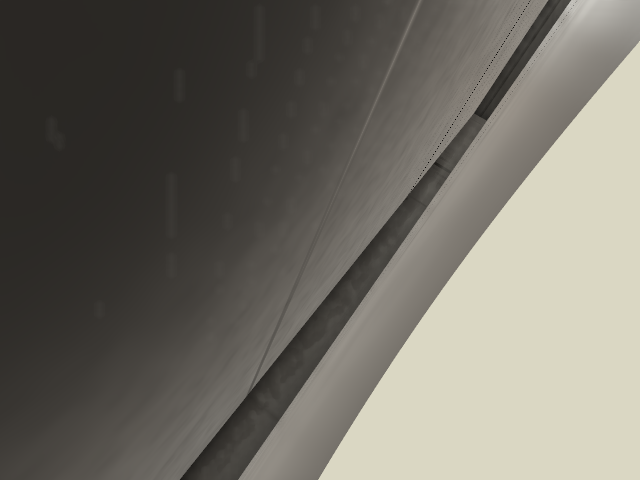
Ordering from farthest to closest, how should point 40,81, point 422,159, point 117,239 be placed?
point 422,159, point 117,239, point 40,81

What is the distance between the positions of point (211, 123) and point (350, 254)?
0.73 m

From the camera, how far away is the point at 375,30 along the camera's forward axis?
208 mm

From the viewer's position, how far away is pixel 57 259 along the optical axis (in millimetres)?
109

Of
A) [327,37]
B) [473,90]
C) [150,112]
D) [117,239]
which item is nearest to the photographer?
[150,112]

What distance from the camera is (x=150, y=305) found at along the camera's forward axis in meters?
0.17

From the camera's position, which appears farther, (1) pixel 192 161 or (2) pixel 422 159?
(2) pixel 422 159

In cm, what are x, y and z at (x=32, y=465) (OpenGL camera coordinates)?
(-12.9, -10.1, -16.9)

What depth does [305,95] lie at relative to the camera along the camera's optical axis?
182 mm

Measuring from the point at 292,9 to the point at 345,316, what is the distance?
34.01 inches

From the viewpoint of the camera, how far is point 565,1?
160.4 cm

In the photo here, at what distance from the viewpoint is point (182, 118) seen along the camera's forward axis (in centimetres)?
11.8

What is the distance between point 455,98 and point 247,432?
0.78 metres

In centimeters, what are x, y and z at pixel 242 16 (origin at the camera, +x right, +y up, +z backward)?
(-2.3, 6.7, -11.4)

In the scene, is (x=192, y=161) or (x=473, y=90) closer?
(x=192, y=161)

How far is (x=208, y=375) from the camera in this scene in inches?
14.19

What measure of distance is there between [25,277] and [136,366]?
11.6cm

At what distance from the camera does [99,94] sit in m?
0.09

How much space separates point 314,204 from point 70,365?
0.688 feet

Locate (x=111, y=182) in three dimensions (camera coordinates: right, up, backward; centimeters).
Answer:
(-6.0, 1.7, -10.9)

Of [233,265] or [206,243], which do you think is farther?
[233,265]

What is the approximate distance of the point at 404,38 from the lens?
0.851 feet

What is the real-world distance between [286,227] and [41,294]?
18.7 cm
